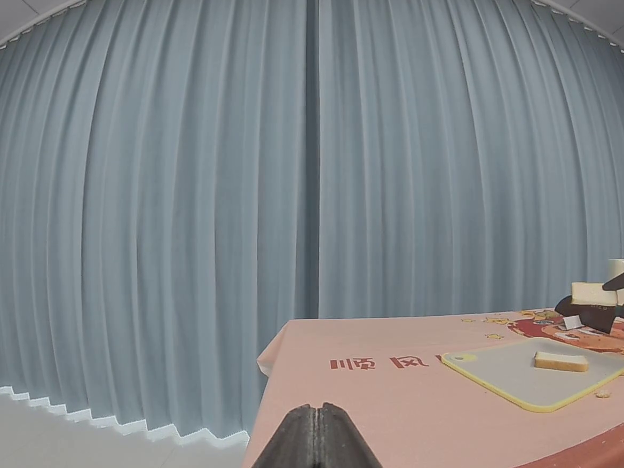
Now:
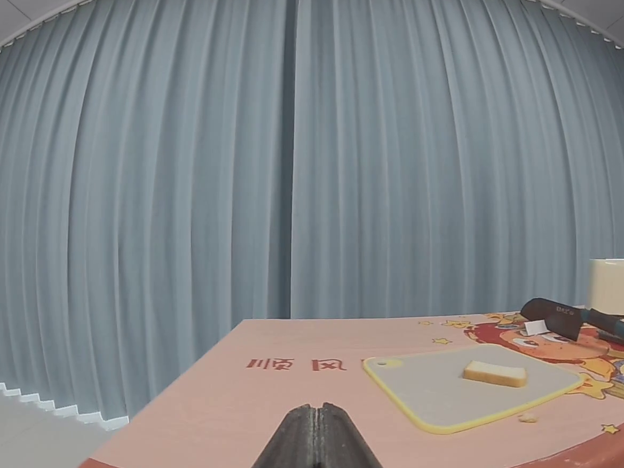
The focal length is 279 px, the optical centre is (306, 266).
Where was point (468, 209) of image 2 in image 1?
[488, 209]
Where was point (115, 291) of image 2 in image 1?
[132, 292]
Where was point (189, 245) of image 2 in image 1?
[213, 245]
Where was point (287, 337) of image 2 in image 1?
[349, 336]
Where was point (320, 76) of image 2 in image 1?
[343, 76]
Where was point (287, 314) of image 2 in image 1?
[318, 314]
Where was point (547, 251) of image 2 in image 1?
[561, 251]
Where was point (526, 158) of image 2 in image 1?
[540, 160]
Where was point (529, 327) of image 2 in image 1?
[567, 322]
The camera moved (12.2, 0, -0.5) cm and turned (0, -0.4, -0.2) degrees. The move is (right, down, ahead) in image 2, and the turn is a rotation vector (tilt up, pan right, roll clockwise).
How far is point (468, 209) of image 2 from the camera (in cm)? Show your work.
In image 1: (488, 209)
Lens distortion: too large to triangulate
Depth ≈ 118.0 cm
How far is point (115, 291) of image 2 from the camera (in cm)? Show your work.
In image 1: (132, 292)
Lens distortion: too large to triangulate
Depth ≈ 120.3 cm
